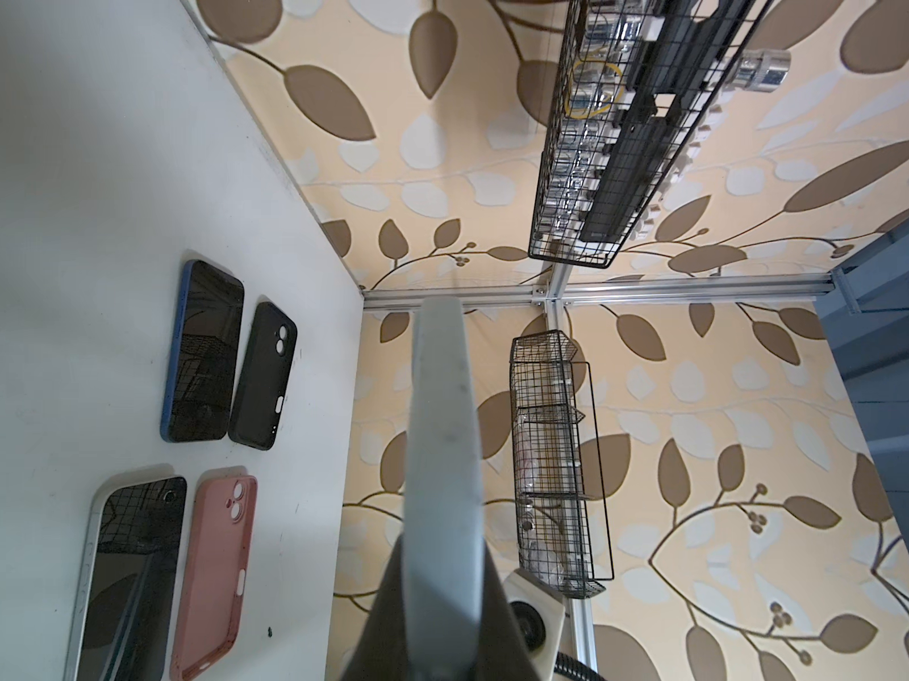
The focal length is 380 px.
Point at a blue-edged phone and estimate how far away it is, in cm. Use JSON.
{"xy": [213, 294], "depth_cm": 35.3}
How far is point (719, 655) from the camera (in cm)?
58.9
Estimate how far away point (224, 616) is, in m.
0.366
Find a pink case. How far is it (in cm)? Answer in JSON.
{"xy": [209, 611], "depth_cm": 34.7}
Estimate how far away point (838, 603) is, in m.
0.597
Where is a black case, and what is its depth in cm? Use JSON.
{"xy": [266, 367], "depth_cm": 44.1}
